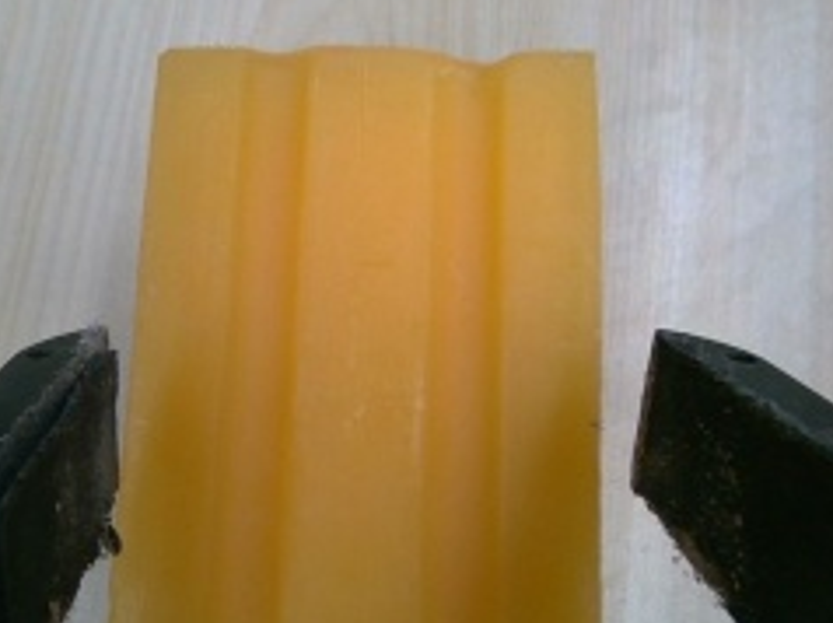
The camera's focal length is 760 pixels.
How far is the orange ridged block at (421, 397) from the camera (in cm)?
11.0
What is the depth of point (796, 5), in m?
0.208
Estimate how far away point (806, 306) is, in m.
0.194
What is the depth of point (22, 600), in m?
0.071
